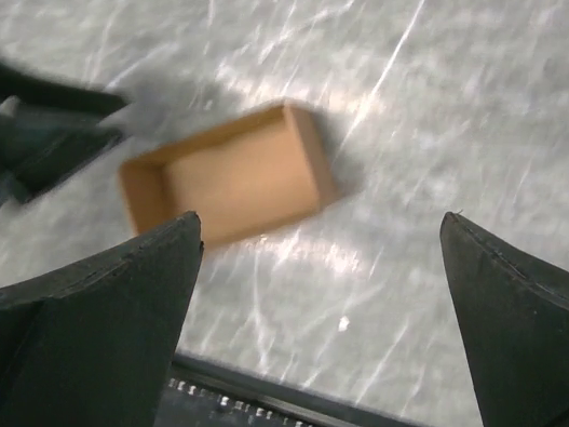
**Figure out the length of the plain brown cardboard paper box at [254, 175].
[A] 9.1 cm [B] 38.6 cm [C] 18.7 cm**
C

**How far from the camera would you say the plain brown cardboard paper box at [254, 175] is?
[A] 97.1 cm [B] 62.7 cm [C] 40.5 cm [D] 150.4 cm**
C

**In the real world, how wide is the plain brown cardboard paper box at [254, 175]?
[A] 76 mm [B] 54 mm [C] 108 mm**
C

